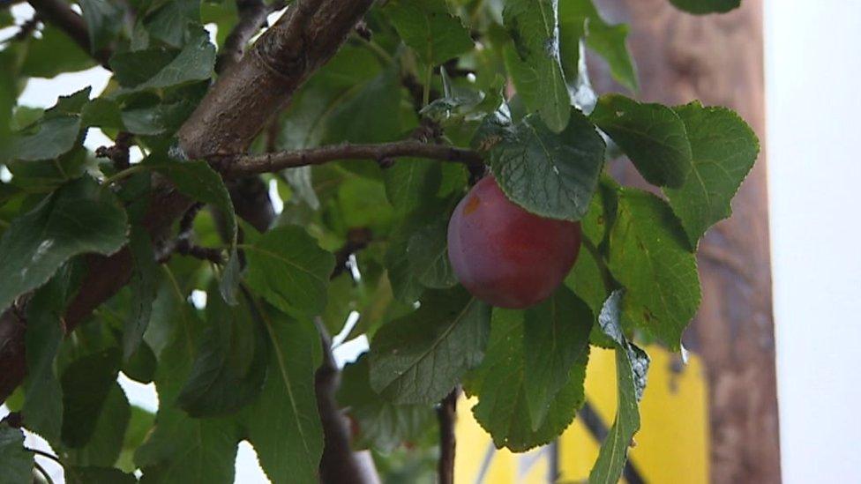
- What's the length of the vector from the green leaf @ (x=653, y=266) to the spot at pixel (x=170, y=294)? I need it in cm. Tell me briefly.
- Between the green leaf @ (x=653, y=266) and the spot at pixel (x=170, y=294), the distance is 24.7 centimetres.
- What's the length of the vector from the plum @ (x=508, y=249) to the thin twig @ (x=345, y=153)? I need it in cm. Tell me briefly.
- Between the plum @ (x=508, y=249) and the thin twig @ (x=345, y=153), the distance is 7.1 centimetres.
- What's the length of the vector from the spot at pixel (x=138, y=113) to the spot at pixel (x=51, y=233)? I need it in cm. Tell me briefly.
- Between the spot at pixel (x=138, y=113) and the spot at pixel (x=51, y=233), the distance is 6.7 centimetres.
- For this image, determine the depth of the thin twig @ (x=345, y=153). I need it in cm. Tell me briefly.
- The z-distance from the camera to the thin twig @ (x=345, y=153) is 60.2 centimetres.
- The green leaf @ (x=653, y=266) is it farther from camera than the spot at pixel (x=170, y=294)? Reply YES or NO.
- NO
